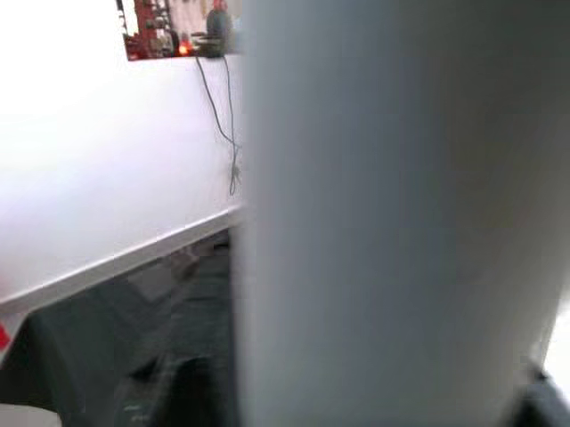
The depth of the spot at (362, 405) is 0.060 m.
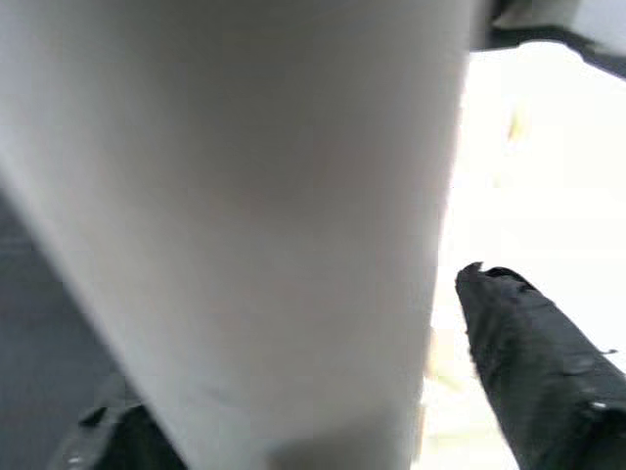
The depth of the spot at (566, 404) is 0.060 m.
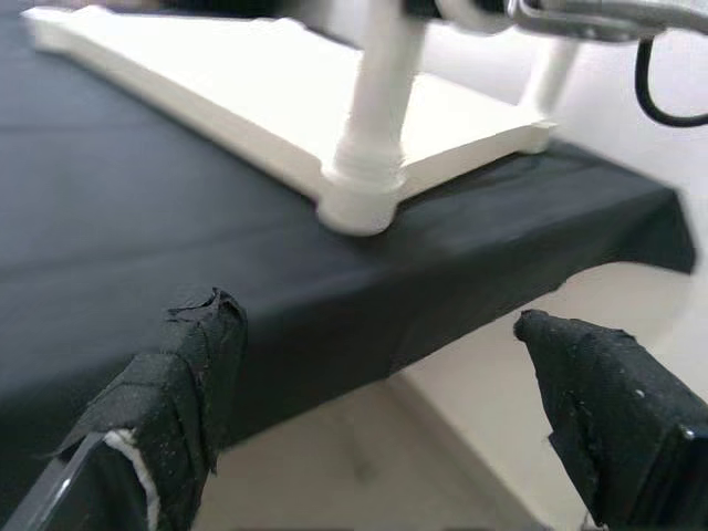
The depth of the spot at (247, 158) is 0.328 m.
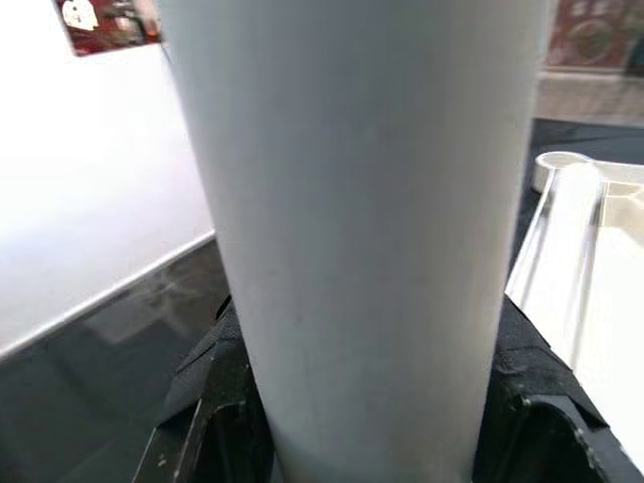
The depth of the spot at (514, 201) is 0.052 m.
